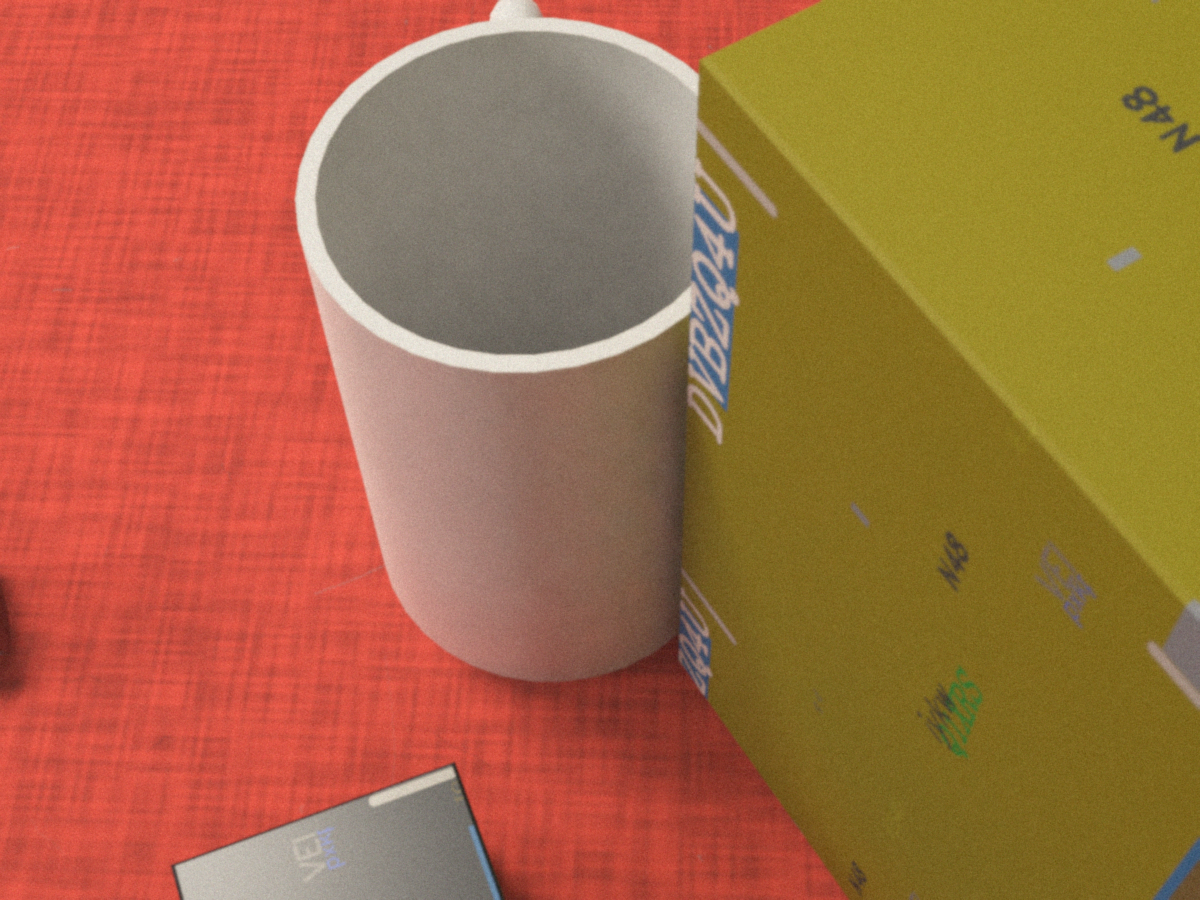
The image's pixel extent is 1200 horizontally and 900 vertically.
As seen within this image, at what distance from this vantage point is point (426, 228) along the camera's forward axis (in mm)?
333

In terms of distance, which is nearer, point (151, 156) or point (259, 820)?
point (259, 820)

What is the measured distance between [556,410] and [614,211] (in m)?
0.073

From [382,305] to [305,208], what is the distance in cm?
5.5

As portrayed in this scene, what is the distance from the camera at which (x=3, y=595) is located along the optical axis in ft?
1.209

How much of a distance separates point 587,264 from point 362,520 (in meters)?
0.073

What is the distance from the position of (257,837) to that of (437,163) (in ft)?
0.394

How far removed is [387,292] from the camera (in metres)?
0.335

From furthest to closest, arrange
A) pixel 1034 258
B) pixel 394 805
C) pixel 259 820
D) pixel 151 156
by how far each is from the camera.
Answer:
pixel 151 156
pixel 259 820
pixel 394 805
pixel 1034 258

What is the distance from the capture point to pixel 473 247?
346 mm

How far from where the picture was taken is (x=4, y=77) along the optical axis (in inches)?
17.54

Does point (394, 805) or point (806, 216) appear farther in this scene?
point (394, 805)

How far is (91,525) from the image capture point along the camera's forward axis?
1.241 ft

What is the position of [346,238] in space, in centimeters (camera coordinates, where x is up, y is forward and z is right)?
(3.6, 30.8, -4.3)

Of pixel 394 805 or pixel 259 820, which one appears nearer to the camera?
pixel 394 805

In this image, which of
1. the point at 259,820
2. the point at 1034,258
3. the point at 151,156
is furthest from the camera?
the point at 151,156

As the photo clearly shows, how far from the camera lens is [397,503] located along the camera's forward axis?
12.51 inches

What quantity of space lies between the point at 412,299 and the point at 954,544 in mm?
154

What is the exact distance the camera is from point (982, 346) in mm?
193

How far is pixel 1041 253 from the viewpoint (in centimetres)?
19.9

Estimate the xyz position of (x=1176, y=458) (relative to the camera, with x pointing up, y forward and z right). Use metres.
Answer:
(-0.001, 0.185, 0.059)

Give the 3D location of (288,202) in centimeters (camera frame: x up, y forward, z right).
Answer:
(5.8, 42.3, -7.2)
